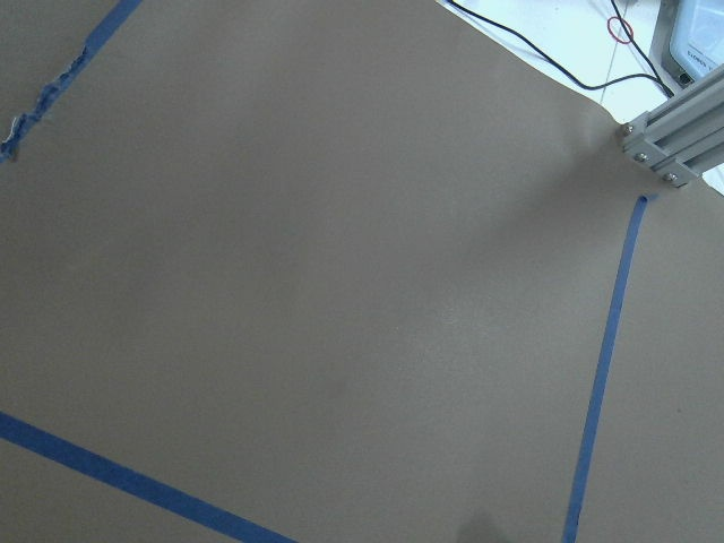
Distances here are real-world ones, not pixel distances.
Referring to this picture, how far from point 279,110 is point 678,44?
0.584m

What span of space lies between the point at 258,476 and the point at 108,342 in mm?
105

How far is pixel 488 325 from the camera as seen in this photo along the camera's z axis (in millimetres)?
353

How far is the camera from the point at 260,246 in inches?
12.38

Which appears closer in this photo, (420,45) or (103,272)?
(103,272)

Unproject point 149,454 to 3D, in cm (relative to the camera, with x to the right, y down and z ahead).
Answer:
(-10.6, 9.0, 26.3)

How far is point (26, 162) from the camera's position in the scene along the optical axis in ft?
0.926

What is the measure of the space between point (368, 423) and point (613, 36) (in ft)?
2.038

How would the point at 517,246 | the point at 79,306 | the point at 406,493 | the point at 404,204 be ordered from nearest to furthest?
the point at 79,306, the point at 406,493, the point at 404,204, the point at 517,246

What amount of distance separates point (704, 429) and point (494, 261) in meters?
0.208

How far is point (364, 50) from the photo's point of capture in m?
0.385

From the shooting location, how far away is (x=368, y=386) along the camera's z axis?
1.024 feet

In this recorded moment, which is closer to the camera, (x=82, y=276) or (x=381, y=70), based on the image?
(x=82, y=276)

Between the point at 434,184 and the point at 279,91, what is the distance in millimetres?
123

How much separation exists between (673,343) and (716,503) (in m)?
0.117

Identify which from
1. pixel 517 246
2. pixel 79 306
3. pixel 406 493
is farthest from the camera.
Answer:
pixel 517 246

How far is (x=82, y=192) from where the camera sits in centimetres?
28.7

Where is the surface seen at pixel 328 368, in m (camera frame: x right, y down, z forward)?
(-0.020, 0.055, 0.307)

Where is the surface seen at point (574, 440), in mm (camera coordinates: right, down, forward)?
(141, 110, 350)

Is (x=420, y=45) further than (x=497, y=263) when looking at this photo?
Yes

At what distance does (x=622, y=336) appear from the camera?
39.2 centimetres

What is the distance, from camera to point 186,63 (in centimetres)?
33.2

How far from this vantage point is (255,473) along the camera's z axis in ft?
0.910
